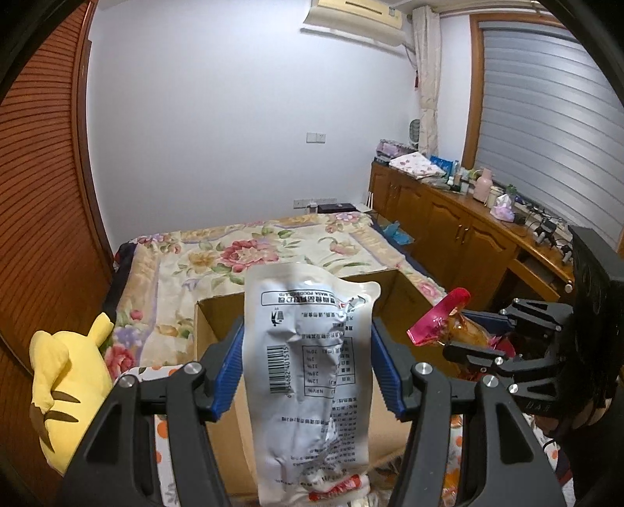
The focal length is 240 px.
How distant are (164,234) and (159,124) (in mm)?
995

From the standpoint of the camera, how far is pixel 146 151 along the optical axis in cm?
140.3

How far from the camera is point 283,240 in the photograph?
1.22 m

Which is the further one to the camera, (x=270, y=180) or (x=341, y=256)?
(x=270, y=180)

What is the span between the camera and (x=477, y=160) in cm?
145.8

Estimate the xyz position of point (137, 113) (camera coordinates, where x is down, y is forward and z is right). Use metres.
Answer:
(-1.100, 1.199, -1.310)

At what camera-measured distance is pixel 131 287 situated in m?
0.68

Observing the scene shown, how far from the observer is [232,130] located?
1.59 m

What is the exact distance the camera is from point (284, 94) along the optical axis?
155.3 cm

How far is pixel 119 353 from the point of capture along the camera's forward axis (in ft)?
1.52

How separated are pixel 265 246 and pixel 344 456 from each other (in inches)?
43.49

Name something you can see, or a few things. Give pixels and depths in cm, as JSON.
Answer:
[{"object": "silver foil pouch", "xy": [307, 374], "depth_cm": 9.8}]

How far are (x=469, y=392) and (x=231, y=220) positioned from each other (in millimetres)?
2121

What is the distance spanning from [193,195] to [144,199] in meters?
0.44

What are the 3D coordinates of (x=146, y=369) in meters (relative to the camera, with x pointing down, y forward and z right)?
(0.181, 0.293, -0.267)

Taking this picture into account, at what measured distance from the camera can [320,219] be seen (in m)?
1.42

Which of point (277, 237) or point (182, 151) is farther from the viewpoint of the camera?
point (182, 151)
